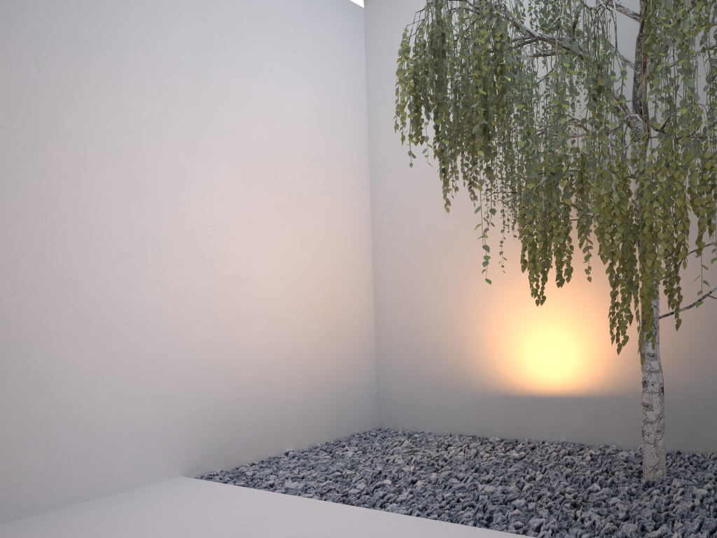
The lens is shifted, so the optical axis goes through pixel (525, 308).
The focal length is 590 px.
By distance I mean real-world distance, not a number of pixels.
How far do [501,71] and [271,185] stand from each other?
2.28 m

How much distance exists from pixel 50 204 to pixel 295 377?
164 cm

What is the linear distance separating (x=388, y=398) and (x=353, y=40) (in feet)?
8.89

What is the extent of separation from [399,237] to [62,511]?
2498 millimetres

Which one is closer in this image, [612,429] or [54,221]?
[54,221]

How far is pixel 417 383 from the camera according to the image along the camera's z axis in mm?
4289

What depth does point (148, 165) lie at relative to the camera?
314cm

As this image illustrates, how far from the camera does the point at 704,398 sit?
3.23 meters

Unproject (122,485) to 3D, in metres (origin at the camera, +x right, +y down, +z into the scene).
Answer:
(-2.02, 0.89, 2.98)

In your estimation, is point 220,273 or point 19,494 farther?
point 220,273

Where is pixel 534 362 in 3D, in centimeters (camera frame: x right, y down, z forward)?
(7, 34, 378)

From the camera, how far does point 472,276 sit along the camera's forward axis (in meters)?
4.02

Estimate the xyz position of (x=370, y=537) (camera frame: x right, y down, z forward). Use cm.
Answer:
(-55, 84, 217)

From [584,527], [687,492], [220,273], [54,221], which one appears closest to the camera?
[584,527]

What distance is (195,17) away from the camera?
3384 mm

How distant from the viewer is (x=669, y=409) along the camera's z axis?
3.33 metres

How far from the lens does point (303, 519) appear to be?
2408mm

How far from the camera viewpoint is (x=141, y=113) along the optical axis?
3.12 metres

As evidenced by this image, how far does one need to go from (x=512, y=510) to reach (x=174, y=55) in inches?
121

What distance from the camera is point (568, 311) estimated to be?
3.65 m

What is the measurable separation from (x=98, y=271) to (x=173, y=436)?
0.95 m

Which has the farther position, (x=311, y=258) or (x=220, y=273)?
(x=311, y=258)

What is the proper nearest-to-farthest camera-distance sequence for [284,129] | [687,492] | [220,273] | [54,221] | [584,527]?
1. [584,527]
2. [687,492]
3. [54,221]
4. [220,273]
5. [284,129]
